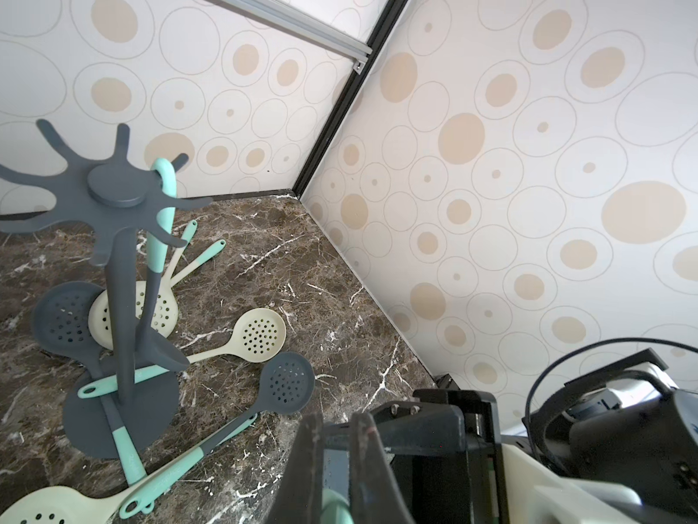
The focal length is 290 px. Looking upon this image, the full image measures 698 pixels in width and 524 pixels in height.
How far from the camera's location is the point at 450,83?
2.239 ft

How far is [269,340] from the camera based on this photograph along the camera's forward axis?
0.575m

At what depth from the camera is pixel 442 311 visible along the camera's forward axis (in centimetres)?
82.2

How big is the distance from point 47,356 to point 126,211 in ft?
1.381

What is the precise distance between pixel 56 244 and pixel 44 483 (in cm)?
34.9

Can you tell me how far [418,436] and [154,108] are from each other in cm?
66.2

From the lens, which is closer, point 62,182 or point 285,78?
point 62,182

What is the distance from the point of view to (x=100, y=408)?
0.393m

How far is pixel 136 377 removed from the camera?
41.9 cm

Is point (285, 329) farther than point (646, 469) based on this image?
Yes

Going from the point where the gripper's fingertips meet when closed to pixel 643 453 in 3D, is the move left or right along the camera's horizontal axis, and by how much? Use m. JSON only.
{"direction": "right", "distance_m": 0.157}

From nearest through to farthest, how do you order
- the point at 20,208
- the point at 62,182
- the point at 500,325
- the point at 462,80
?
1. the point at 62,182
2. the point at 20,208
3. the point at 462,80
4. the point at 500,325

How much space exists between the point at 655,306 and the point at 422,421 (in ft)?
2.191

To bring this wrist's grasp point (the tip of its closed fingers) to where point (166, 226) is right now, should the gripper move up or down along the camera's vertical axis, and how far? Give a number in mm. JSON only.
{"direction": "up", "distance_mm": 71}

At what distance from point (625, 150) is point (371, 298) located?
60.6cm

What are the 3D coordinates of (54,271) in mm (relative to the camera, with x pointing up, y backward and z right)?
(-15, -461, -489)

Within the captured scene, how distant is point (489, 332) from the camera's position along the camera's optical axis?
0.760 metres

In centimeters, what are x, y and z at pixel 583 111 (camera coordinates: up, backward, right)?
(26.2, -56.5, 43.4)

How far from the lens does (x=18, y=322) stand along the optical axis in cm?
39.9

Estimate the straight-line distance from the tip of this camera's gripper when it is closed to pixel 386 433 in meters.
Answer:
0.073

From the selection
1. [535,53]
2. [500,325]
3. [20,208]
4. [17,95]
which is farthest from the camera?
[500,325]

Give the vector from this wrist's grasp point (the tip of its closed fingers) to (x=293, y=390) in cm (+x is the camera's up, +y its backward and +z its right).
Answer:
(-17.6, -45.4, -10.2)

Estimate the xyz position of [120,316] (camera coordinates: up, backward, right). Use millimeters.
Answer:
(-45, -245, -199)

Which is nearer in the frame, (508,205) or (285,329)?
(285,329)

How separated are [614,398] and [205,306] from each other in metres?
0.595

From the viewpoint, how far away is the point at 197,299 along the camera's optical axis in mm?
569

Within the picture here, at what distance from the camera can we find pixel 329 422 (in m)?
0.571
